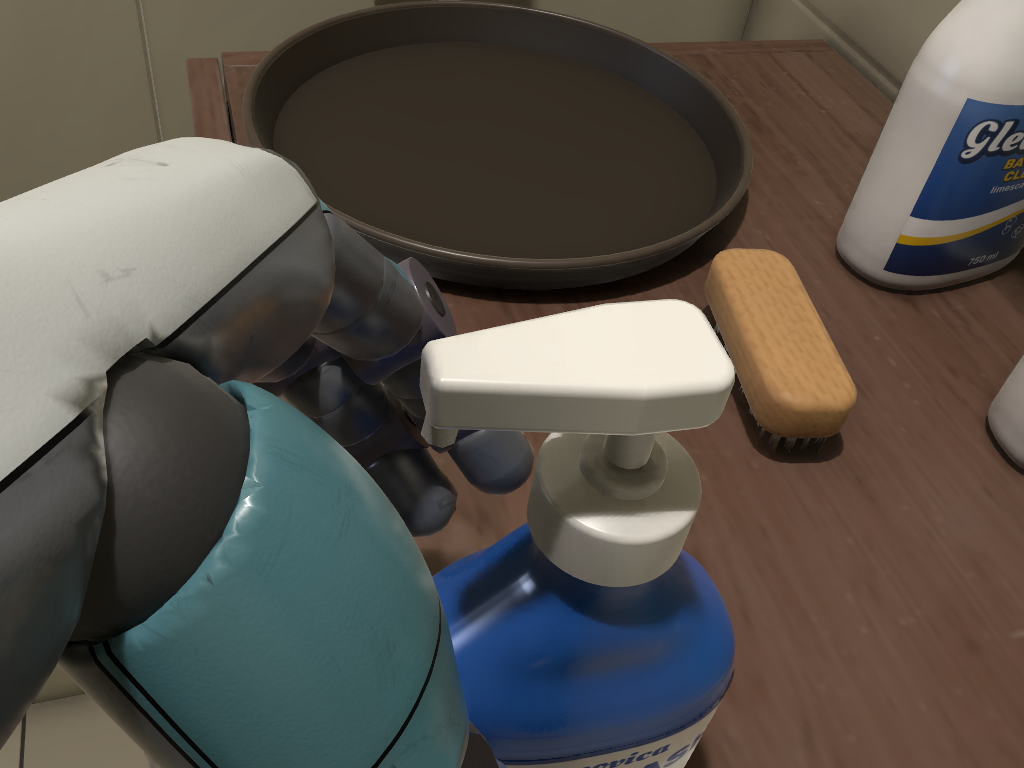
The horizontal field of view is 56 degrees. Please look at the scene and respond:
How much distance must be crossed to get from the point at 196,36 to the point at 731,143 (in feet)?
1.199

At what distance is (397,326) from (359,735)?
0.339ft

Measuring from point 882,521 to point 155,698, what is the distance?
1.011 ft

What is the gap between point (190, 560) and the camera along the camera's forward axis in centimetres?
9.3

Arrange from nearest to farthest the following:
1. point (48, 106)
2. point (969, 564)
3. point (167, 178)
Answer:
point (167, 178)
point (969, 564)
point (48, 106)

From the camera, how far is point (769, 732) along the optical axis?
0.286 meters

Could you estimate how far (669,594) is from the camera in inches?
7.67

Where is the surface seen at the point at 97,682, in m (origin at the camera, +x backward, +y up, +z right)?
(-0.095, -0.030, -0.041)

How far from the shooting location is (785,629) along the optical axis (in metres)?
0.312

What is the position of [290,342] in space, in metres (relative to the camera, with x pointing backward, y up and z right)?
(-0.139, 0.006, -0.032)

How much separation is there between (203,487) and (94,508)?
0.011 m

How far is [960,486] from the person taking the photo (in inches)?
14.47

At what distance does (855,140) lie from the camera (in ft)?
1.829

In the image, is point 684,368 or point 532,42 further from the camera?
point 532,42

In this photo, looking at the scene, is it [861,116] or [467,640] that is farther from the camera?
[861,116]

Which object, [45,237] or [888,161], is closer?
[45,237]

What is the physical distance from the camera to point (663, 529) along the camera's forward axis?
0.549 ft

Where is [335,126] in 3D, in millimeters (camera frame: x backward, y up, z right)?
(-495, 134, -92)

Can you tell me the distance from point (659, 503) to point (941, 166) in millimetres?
303

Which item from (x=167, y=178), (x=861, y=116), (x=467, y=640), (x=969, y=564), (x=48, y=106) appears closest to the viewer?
(x=167, y=178)

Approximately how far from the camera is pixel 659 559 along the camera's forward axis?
17.2 cm

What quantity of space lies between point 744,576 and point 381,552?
0.799 ft

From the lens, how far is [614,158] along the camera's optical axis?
0.504 metres
